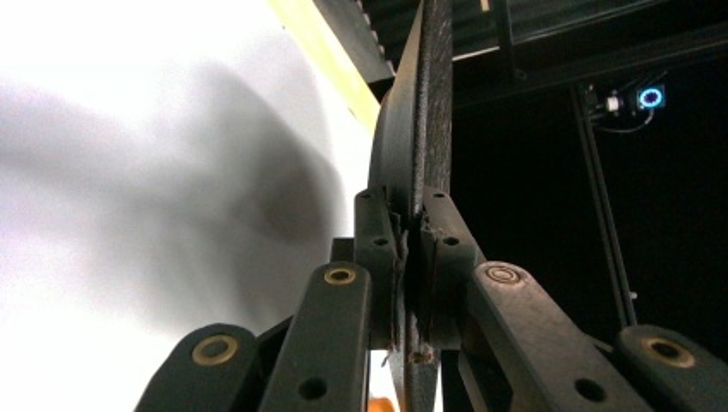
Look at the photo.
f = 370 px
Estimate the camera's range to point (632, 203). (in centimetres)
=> 121.4 centimetres or so.
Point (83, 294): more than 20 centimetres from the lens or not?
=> nope
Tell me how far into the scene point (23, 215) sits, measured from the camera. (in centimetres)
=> Looks like 10.7 centimetres.
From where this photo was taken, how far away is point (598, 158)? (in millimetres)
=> Estimated at 1287 millimetres.
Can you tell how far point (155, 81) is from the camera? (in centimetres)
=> Looks like 15.3 centimetres.
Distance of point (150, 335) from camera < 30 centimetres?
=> yep
